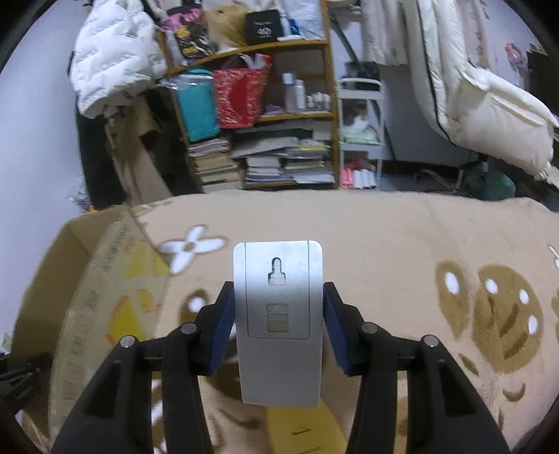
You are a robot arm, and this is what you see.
(1) between the point at (431, 299) and the point at (429, 331) which is further from camera
Tell me briefly.
Solution: The point at (431, 299).
(2) distance the point at (164, 200) and the point at (293, 71)
Tell me briefly.
Solution: 88.0 cm
(3) Is the point at (428, 204) more than 60 cm from where the picture was taken?
Solution: no
(4) Which is closer to where the photo was taken from, the point at (257, 189) or the point at (164, 200)? Answer in a sentence.
Solution: The point at (164, 200) is in front.
(5) Checking: how far is the point at (293, 71) from my camera right now? Tell me briefly.
Solution: Approximately 83.0 cm.
